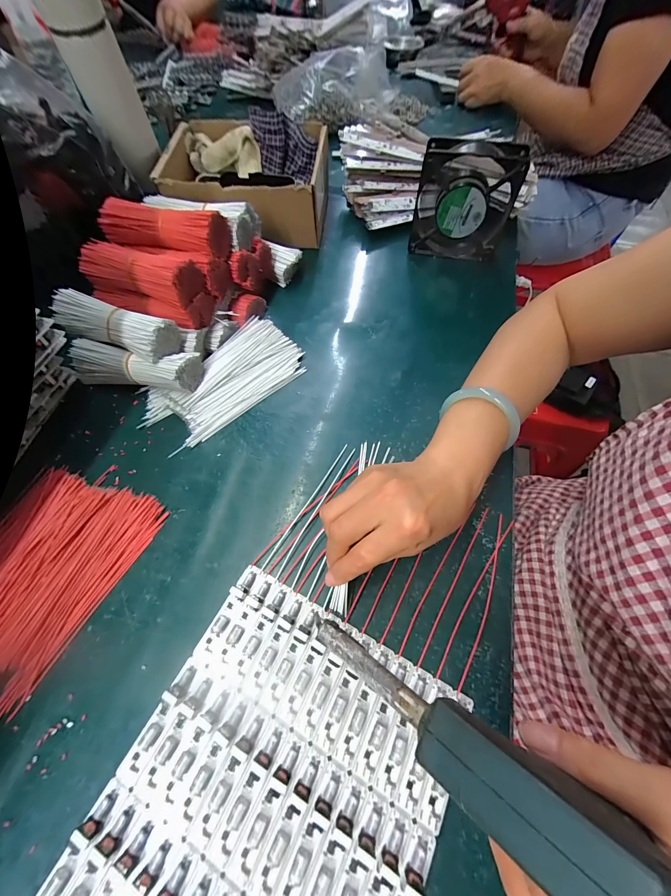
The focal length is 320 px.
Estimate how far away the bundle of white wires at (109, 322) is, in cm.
35.2
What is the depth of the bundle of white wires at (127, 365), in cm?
34.9
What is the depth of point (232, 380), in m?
0.35
